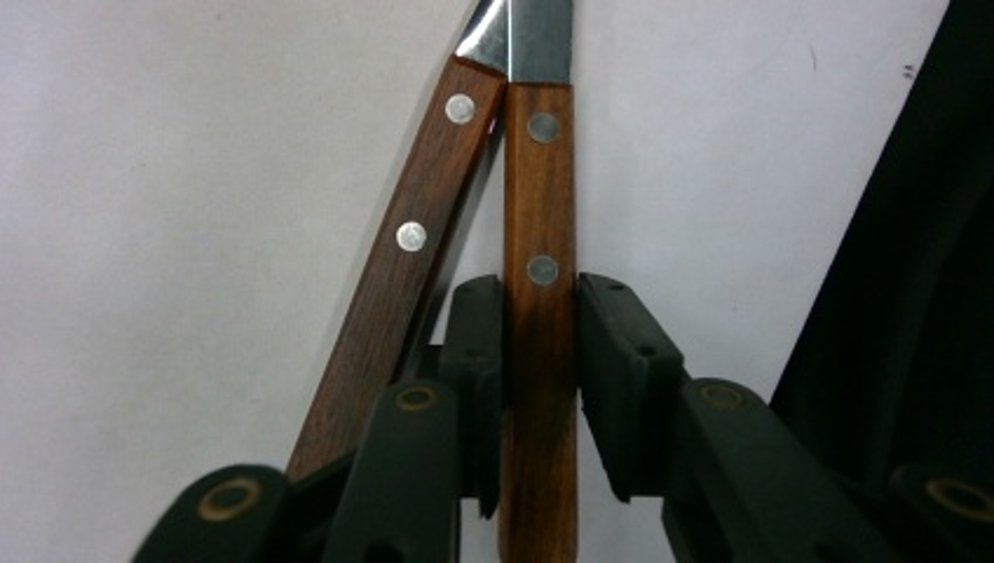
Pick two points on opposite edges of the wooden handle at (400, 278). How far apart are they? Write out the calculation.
Physical span ~ 1.6 cm
Edges: (367, 265), (441, 294)
Span in the image = sqrt((441 - 367)**2 + (294 - 265)**2) = 79 px
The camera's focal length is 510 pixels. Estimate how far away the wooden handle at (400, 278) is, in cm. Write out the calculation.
Distance from the camera = focal length * physical span / span in the image = 510 * 1.6 / 79 = 10.3 cm
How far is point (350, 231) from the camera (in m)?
0.11
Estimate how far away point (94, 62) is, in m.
0.11
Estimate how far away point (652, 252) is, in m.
0.11
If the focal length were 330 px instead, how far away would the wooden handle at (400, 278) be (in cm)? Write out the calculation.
Distance from the camera = focal length * physical span / span in the image = 330 * 1.6 / 79 = 6.7 cm
